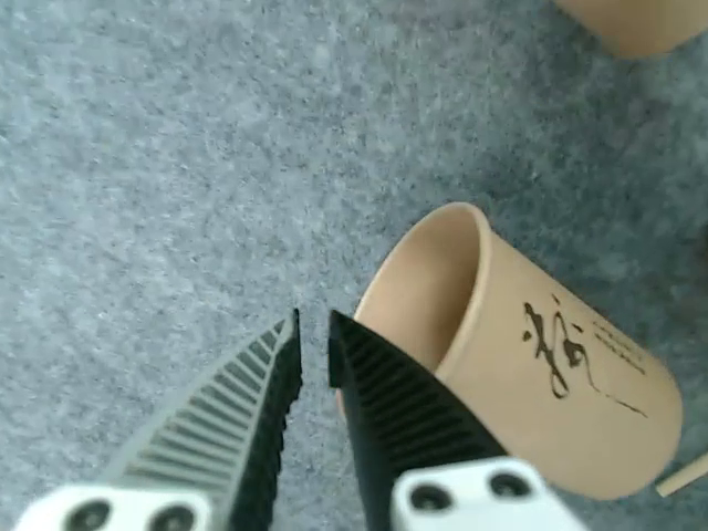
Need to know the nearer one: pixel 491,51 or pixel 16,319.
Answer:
Pixel 491,51.
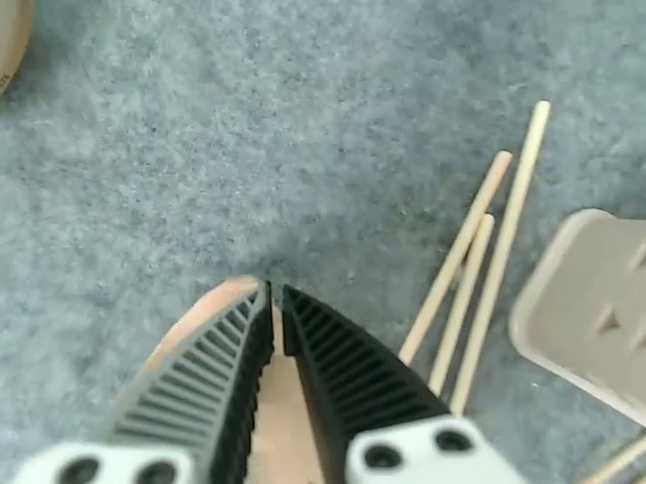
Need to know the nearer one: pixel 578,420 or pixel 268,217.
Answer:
Pixel 268,217.
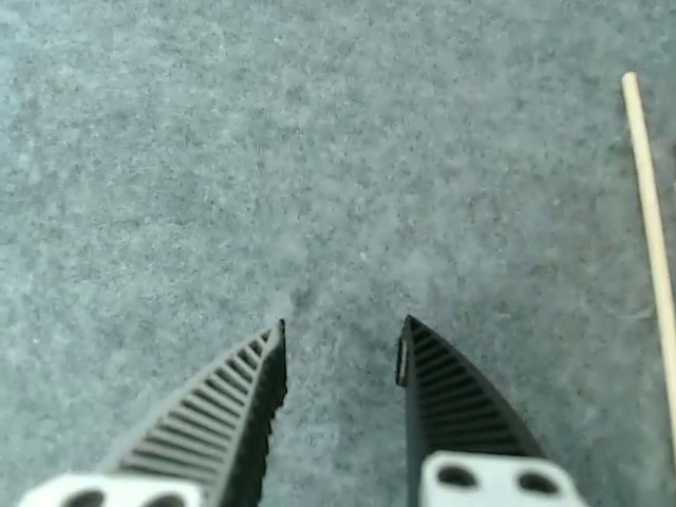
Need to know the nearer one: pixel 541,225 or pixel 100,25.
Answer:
Pixel 541,225.
